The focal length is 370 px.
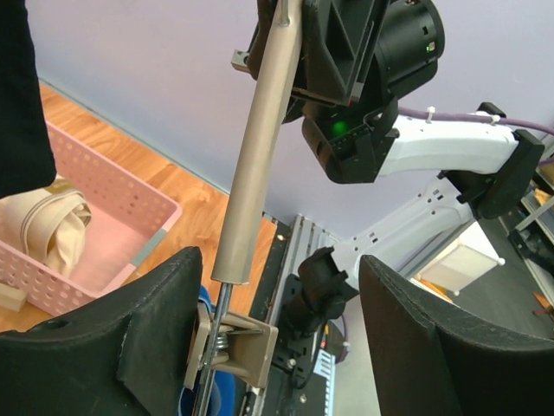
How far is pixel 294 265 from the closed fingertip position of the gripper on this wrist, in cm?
59.8

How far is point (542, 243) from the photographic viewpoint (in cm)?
421.2

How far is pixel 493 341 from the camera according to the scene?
61 mm

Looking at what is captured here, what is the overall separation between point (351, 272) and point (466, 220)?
0.167 m

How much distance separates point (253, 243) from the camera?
4.95 inches

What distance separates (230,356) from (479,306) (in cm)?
310.9

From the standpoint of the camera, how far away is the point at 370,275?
0.125 metres

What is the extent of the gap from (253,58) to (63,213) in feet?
1.119

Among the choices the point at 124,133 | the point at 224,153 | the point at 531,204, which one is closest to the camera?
the point at 124,133

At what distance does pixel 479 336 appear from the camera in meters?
0.066

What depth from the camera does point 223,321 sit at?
127 mm

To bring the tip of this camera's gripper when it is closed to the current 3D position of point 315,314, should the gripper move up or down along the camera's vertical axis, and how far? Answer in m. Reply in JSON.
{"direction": "down", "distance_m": 0.141}

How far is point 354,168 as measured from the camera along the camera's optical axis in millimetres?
340

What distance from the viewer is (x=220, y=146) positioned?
0.851 metres

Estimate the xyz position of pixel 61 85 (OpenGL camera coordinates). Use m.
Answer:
(-0.482, 0.273, -0.841)

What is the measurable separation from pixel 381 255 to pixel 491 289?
3.121 meters

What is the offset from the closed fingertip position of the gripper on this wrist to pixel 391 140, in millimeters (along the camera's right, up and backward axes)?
(105, 83, -199)

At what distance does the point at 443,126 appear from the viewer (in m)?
0.393

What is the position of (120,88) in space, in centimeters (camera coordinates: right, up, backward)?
(-34.1, 26.0, -82.2)

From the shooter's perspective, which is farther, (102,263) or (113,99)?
(113,99)

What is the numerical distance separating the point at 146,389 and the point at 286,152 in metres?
0.763

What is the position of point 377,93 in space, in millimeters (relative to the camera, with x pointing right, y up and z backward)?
(83, 94, -306)

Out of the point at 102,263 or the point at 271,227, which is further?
the point at 271,227

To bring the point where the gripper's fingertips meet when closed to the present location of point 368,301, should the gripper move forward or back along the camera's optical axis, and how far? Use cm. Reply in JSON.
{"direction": "back", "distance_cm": 2.1}

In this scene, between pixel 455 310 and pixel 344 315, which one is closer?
pixel 455 310

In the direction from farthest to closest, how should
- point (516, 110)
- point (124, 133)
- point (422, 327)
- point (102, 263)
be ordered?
point (124, 133) → point (516, 110) → point (102, 263) → point (422, 327)

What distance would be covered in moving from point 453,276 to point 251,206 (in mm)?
2078
